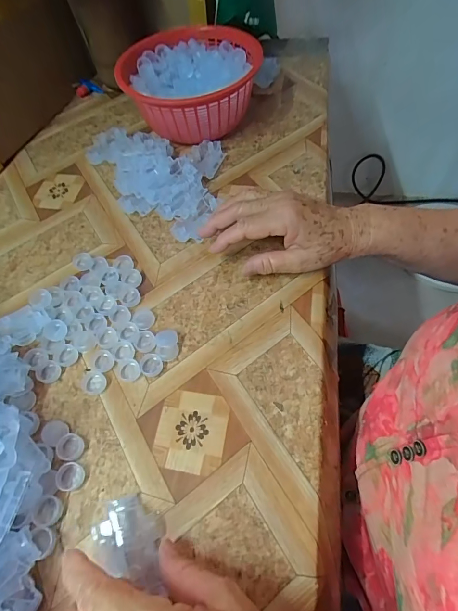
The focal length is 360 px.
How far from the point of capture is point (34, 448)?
29.0 cm

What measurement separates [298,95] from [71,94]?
0.391 meters

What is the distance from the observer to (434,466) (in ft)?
0.796

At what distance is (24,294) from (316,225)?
31.2 centimetres

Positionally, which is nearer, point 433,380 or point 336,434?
point 433,380

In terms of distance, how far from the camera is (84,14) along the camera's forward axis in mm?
579

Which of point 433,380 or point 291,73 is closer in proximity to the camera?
point 433,380

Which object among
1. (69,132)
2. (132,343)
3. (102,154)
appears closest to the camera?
(132,343)

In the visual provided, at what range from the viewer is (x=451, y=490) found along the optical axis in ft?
0.729

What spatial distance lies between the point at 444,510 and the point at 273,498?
0.111m

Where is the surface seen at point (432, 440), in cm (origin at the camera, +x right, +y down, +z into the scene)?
(14.1, 9.3, 24.9)

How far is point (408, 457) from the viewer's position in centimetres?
26.8

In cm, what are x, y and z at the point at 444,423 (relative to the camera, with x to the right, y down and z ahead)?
(14.9, 8.1, 24.9)

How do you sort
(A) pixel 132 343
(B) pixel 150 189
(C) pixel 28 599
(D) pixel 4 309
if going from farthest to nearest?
(B) pixel 150 189, (D) pixel 4 309, (A) pixel 132 343, (C) pixel 28 599

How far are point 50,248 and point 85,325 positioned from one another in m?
0.130

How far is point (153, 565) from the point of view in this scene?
0.247 metres

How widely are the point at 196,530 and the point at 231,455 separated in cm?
5.7

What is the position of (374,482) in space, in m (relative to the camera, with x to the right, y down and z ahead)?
(0.119, 0.145, 0.295)

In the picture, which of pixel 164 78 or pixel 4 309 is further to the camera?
pixel 164 78

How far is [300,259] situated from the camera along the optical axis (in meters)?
0.348

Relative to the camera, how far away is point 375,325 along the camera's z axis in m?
1.261

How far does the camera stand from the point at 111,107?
59.6cm

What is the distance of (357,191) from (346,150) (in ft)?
0.796
